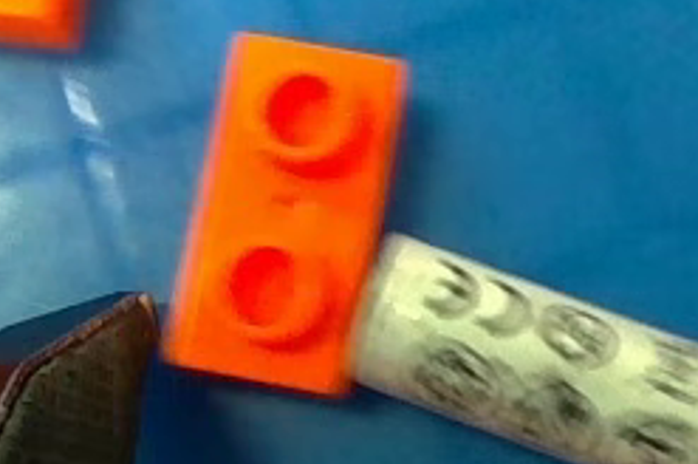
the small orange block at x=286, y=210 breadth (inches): 0.7
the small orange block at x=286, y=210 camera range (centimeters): 10.2
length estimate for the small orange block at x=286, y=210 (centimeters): 3.1
